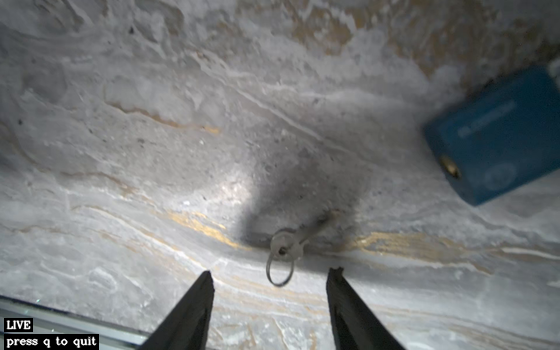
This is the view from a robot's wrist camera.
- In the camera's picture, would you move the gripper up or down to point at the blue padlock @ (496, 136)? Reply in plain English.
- To be aimed dead at the blue padlock @ (496, 136), I should move in my camera view up.
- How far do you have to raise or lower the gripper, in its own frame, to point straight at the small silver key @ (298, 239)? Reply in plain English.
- According to the wrist camera, the small silver key @ (298, 239) sits relative to the claw's center line at 0.005 m up.
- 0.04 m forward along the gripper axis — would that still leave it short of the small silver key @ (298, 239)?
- No.
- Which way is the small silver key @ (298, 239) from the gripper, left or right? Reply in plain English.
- Aligning the TCP with the small silver key @ (298, 239) requires a shift to the right.
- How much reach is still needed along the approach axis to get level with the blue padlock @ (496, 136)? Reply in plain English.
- Along the gripper's pointing direction, the blue padlock @ (496, 136) lies ahead of the fingertips by 0.005 m.
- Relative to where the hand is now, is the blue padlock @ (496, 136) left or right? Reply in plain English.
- Relative to the gripper, the blue padlock @ (496, 136) is on the right.
